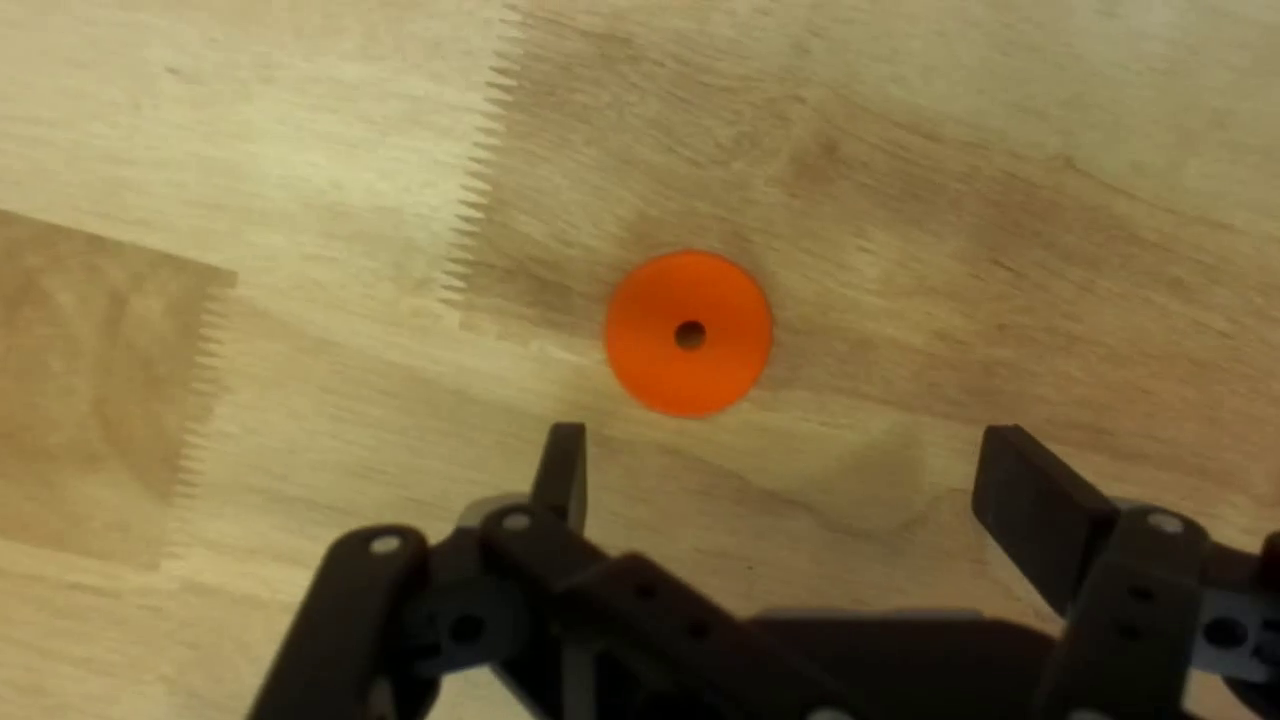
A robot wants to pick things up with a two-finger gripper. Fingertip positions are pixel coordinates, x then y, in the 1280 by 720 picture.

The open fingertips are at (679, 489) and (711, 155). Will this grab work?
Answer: Yes

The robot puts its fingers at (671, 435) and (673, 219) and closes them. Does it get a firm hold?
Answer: Yes

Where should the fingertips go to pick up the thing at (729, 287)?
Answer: [[578, 403], [795, 255]]

